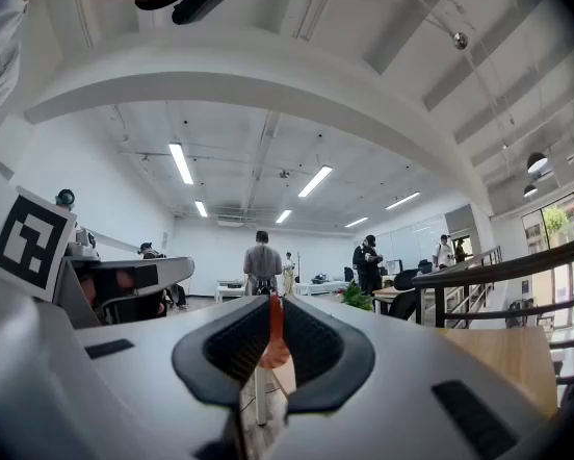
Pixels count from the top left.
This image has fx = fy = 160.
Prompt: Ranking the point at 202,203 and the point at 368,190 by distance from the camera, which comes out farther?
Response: the point at 368,190

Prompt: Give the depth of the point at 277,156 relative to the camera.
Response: approx. 3.46 m

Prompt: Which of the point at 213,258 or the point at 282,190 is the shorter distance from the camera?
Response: the point at 282,190

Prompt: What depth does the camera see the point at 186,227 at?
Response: approx. 5.63 m

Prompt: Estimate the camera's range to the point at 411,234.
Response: approx. 4.61 m

